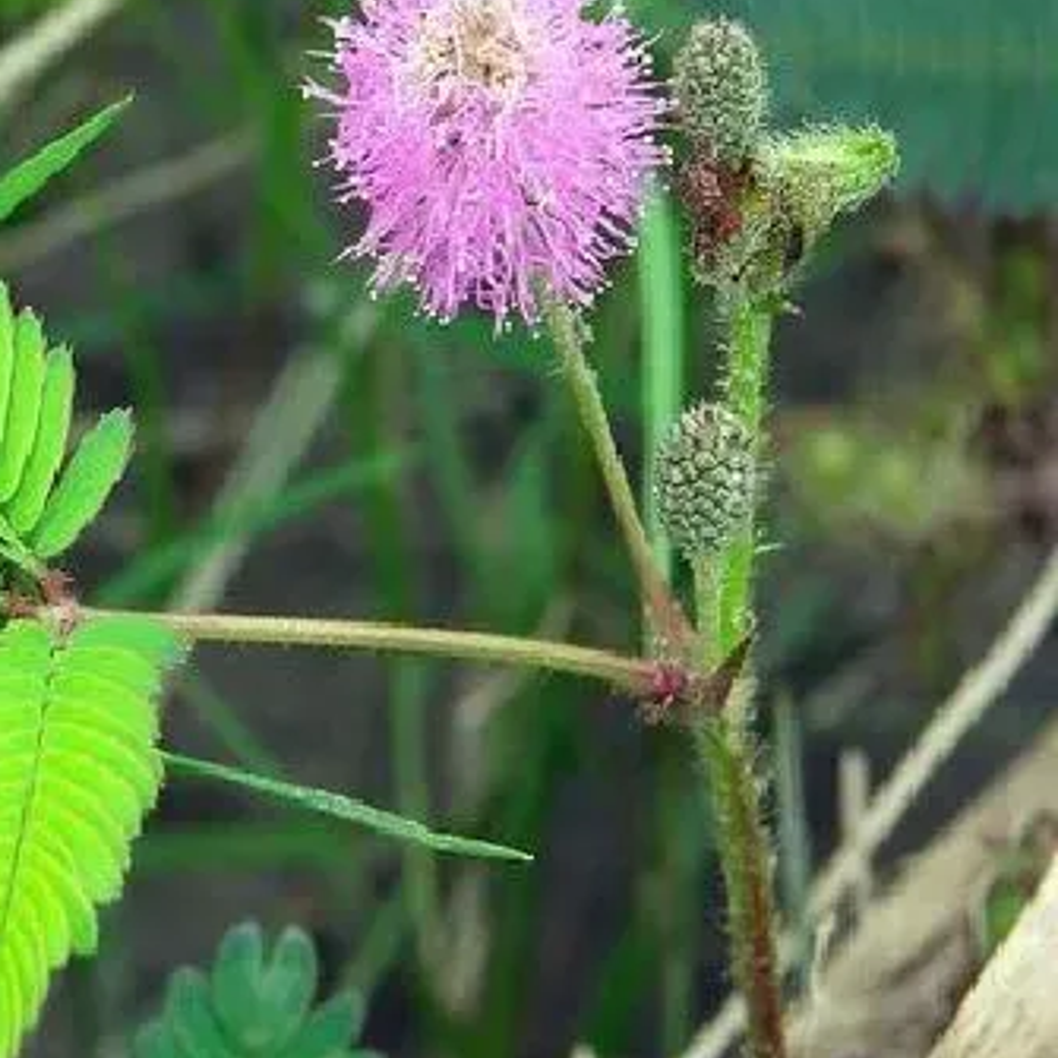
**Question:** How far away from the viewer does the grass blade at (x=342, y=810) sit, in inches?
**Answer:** Looking through the camera, the grass blade at (x=342, y=810) is about 9.3 in away.

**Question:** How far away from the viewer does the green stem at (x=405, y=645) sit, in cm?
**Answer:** From the viewpoint of this photo, the green stem at (x=405, y=645) is 23.5 cm away.

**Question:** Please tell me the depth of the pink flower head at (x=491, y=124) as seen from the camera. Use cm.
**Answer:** The depth of the pink flower head at (x=491, y=124) is 22.8 cm.

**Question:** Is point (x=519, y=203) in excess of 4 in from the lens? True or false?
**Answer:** true

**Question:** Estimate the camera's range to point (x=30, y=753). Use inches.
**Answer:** Relative to the camera, point (x=30, y=753) sits at a depth of 8.4 in.

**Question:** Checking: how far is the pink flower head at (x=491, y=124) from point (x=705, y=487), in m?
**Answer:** The straight-line distance between the pink flower head at (x=491, y=124) and point (x=705, y=487) is 0.023 m.

